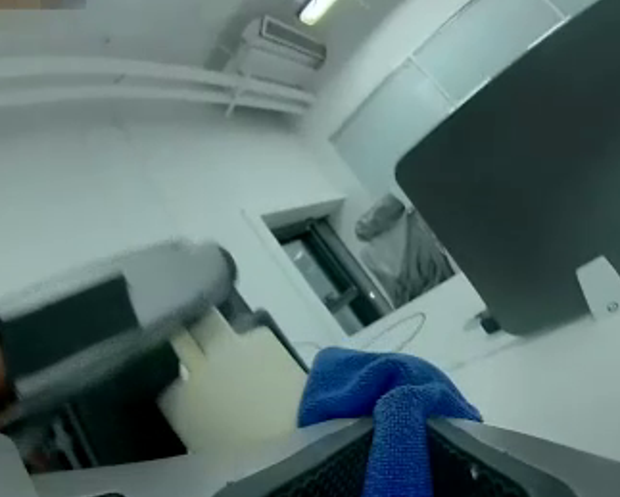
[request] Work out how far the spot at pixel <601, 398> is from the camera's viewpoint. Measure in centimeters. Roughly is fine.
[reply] 12 centimeters
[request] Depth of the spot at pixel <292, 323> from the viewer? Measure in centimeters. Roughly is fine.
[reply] 183 centimeters
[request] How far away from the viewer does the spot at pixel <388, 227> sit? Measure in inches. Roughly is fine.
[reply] 57 inches
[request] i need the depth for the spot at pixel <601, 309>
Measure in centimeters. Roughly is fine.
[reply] 18 centimeters
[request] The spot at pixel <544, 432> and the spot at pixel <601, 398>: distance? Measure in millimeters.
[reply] 51 millimeters
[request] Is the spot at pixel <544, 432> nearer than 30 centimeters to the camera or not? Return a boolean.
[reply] true
